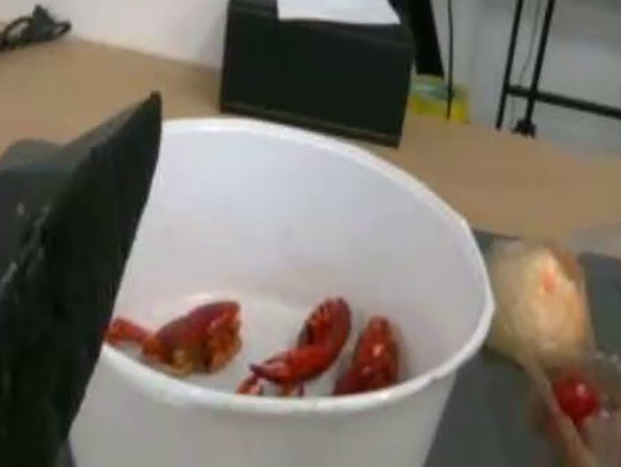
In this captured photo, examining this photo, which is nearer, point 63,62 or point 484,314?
point 484,314

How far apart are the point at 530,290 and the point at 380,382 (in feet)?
0.40

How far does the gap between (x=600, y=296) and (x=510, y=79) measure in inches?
91.77

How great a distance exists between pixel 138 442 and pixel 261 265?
0.592 feet

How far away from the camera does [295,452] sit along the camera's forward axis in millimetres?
255

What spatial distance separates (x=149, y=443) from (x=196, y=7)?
0.60 meters

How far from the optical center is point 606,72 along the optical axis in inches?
111.29

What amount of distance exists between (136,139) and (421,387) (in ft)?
0.58

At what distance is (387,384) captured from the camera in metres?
0.37

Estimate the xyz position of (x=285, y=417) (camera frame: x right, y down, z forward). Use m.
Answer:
(-0.008, 0.048, 0.245)

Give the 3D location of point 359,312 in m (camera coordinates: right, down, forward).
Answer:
(0.031, 0.035, 0.415)

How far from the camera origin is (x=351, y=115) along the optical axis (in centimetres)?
68.4

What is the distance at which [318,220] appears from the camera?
43.1 cm

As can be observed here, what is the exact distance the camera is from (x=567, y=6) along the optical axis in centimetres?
274.2

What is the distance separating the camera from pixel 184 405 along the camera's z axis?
0.24 m

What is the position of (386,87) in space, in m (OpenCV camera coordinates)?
(0.078, -0.112, 0.671)

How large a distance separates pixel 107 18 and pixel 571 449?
64.3cm

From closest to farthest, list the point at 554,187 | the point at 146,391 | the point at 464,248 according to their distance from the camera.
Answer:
the point at 146,391 < the point at 464,248 < the point at 554,187

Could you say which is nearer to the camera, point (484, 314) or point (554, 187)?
point (484, 314)

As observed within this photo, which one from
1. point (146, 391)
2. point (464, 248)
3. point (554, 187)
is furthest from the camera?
point (554, 187)

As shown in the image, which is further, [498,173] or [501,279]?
[498,173]

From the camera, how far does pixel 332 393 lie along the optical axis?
37.1cm

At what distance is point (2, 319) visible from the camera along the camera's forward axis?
79mm
